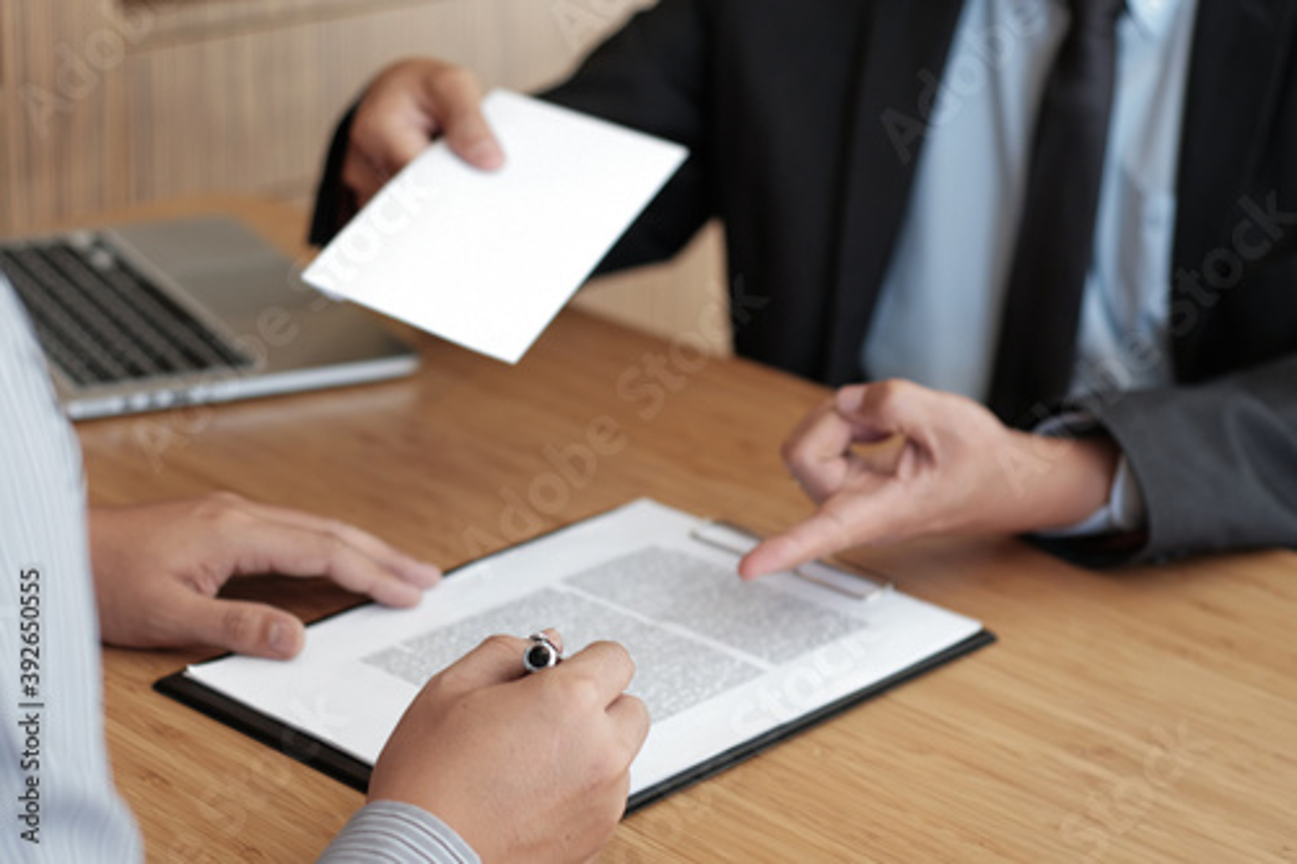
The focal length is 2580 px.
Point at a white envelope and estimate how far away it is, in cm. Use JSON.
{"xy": [496, 227], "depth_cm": 122.5}
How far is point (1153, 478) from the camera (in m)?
1.24
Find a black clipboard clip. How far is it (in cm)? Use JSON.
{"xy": [805, 572], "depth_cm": 119.1}
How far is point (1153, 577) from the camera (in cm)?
122.3
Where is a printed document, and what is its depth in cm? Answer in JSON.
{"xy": [636, 603], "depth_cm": 114.4}
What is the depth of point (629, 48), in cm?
161.9
